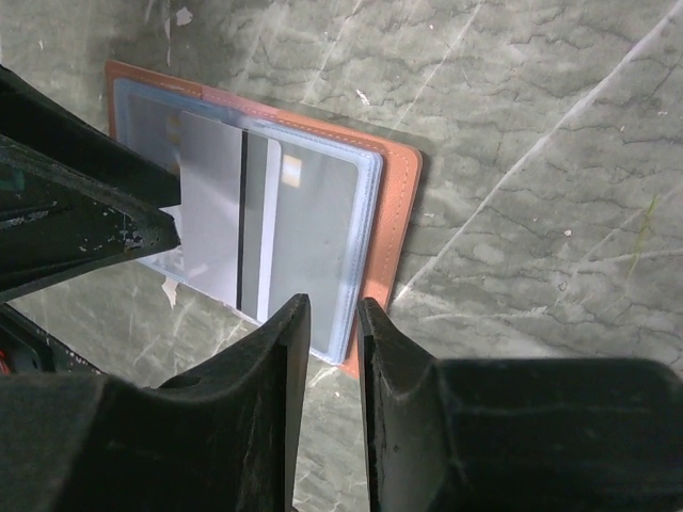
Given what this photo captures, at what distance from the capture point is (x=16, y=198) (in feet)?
0.43

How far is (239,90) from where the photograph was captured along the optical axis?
168 millimetres

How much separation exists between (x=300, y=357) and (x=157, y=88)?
0.440 feet

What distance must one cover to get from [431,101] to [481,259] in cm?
5.6

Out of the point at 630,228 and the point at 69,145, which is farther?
the point at 69,145

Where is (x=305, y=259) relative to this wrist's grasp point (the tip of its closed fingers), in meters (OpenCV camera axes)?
(-0.015, -0.014, 0.022)

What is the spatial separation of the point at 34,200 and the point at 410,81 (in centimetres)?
12.6

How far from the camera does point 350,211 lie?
153 millimetres

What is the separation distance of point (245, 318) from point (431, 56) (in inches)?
5.92

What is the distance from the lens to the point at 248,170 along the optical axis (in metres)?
0.17

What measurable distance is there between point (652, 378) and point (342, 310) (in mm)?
140

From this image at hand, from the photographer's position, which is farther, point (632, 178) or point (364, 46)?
point (364, 46)

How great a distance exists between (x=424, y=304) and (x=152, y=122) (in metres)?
0.14

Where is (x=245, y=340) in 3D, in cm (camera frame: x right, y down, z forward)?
(-2.5, 2.1, 10.2)

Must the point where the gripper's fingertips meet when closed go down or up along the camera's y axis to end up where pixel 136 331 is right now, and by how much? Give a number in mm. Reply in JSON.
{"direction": "down", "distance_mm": 34}

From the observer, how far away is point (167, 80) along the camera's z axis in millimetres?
183

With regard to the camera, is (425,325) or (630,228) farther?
(425,325)

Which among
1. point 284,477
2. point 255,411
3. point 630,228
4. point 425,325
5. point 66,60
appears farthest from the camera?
point 66,60

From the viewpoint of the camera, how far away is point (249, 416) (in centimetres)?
6.8

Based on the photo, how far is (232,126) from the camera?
166 millimetres

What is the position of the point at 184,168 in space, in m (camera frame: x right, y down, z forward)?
(-0.073, -0.038, 0.185)

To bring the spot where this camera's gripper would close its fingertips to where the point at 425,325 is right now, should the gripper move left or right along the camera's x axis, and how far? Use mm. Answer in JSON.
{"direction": "right", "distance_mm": 33}

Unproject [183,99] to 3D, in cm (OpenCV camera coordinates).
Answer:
(-7.0, -6.5, 17.6)

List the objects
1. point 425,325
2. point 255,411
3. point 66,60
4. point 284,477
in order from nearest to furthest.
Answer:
point 255,411 < point 284,477 < point 425,325 < point 66,60

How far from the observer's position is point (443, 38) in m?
0.13

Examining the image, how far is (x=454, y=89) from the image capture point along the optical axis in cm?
13.1

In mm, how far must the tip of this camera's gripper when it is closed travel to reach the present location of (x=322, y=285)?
24
